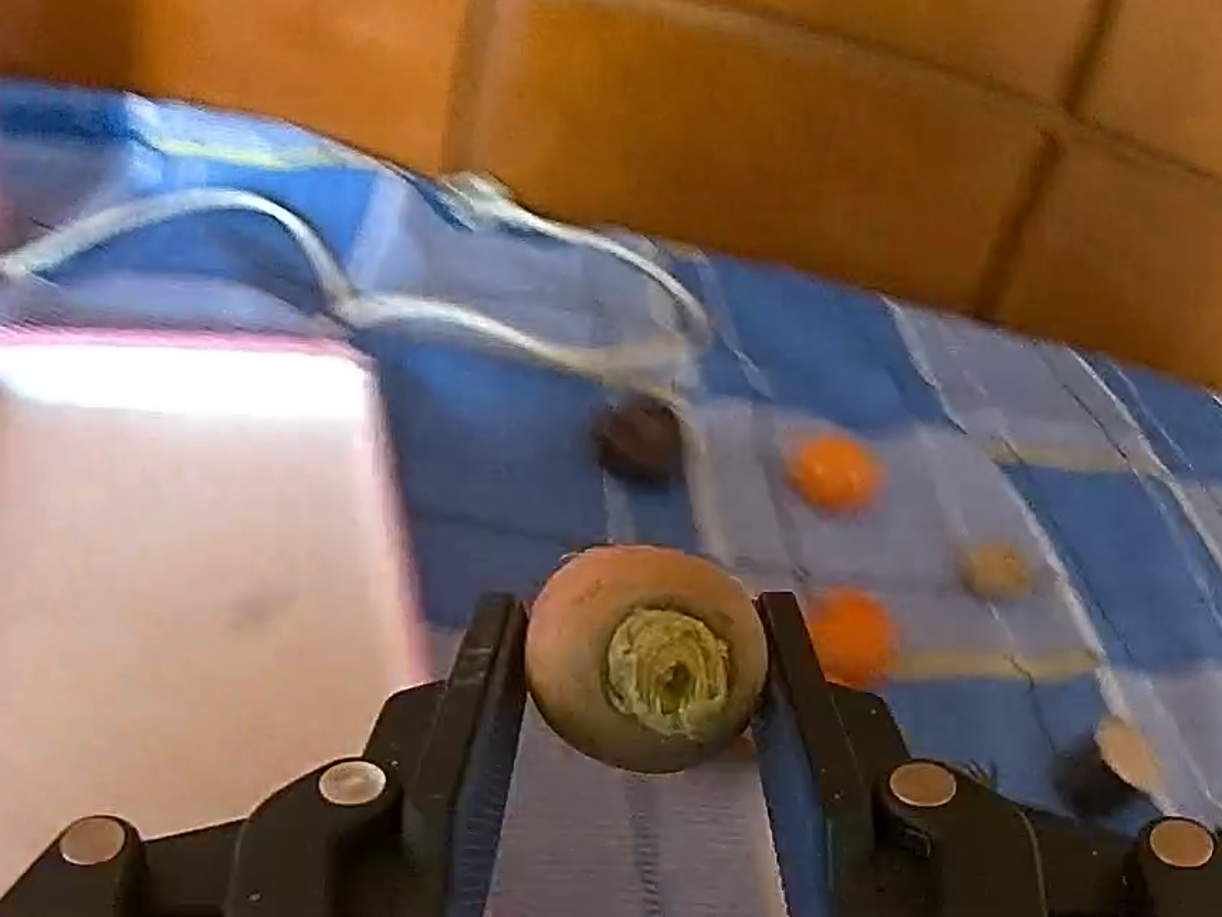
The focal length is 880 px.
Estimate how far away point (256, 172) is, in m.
0.469
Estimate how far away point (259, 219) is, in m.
0.444
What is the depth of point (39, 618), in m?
0.219
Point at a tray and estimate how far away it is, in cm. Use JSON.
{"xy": [114, 605], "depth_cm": 23.4}
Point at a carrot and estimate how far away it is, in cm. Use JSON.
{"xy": [649, 657], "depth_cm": 9.5}
